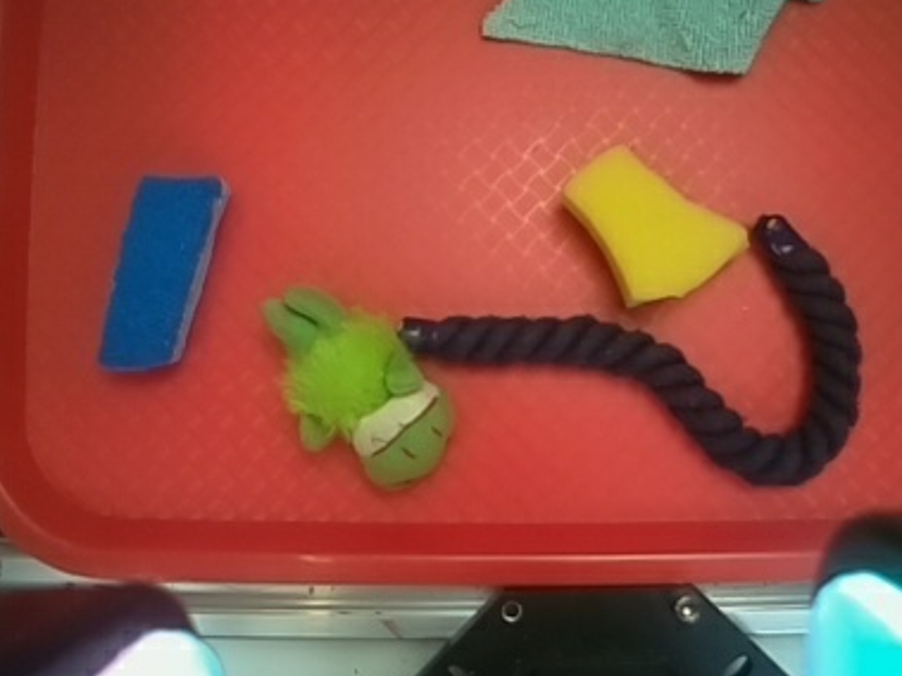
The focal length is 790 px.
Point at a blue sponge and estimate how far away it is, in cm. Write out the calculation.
Location: (172, 222)
Opposite edges: (131, 371), (186, 178)
Span in pixels = √((186 − 131)² + (371 − 178)²) = 201 px
Physical span ≈ 7.0 cm
Distance from the camera = focal length × physical span ÷ span in pixels = 790 × 7.0 ÷ 201 = 27.5 cm
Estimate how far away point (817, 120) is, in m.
0.29
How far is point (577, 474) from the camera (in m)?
0.28
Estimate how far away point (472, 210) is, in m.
0.28
